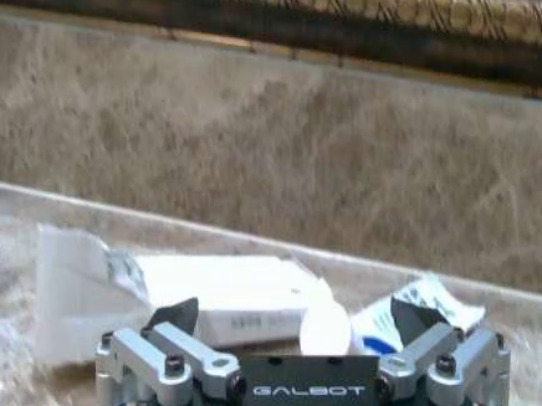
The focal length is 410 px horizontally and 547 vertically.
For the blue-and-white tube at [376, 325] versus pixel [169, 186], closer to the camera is the blue-and-white tube at [376, 325].
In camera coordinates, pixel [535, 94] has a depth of 11.9 in.
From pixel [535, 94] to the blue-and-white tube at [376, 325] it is 7.2 in.
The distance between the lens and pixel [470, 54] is 11.7 in.
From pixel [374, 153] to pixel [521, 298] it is 5.9 in.
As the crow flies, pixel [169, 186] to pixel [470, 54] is 10.4 in.
